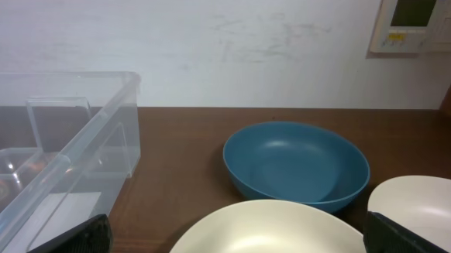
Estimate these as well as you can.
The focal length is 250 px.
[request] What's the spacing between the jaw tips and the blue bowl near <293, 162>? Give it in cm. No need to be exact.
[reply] ~34 cm
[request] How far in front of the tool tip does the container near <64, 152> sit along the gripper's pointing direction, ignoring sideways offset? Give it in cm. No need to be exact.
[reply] ~11 cm
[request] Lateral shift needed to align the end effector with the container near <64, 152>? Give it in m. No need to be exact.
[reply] left: 0.14 m
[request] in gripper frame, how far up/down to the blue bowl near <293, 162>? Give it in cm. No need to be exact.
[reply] down: 14 cm
